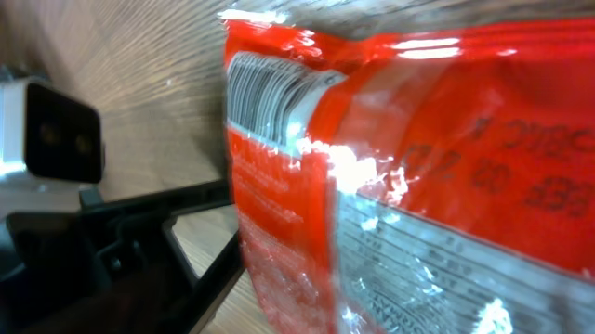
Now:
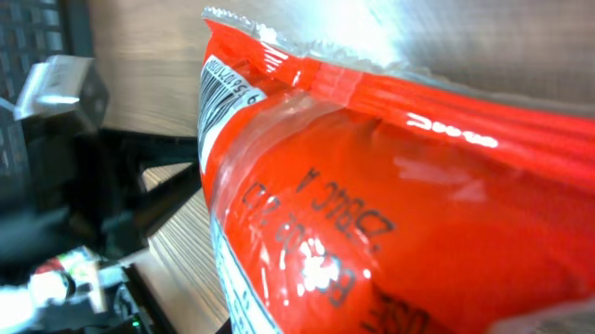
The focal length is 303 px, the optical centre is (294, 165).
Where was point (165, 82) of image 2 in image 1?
[122, 132]
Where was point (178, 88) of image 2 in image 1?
[133, 136]
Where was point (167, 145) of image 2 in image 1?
moved
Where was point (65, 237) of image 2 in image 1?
moved
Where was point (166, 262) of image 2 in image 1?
hidden
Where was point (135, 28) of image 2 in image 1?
[85, 86]
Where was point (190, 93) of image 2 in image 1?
[143, 138]
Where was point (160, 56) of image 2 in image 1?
[110, 108]
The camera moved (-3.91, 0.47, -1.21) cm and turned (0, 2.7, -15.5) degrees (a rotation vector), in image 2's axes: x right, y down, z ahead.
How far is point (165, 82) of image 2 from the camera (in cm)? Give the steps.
In image 1: (122, 132)
Lens distortion: small
Without the rotation = (122, 132) rotated by (0, -2.7, 15.5) degrees = (118, 83)
Parallax in x = 118 - 165 = -47 px
Pixels from centre = 118 - 294 = -176 px
Depth = (focal length * move right - pixels from centre * move ahead) / parallax = (303 * (-3.91) - (-176) * (-1.21)) / (-47) = (-1184.73 - 212.96) / (-47) = -1397.69 / (-47) = 29.7 cm
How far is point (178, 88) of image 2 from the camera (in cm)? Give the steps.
In image 1: (133, 136)
Lens distortion: small
Without the rotation = (133, 136) rotated by (0, -2.7, 15.5) degrees = (129, 90)
Parallax in x = 129 - 178 = -49 px
Pixels from centre = 129 - 294 = -165 px
Depth = (focal length * move right - pixels from centre * move ahead) / parallax = (303 * (-3.91) - (-165) * (-1.21)) / (-49) = (-1184.73 - 199.65) / (-49) = -1384.38 / (-49) = 28.3 cm
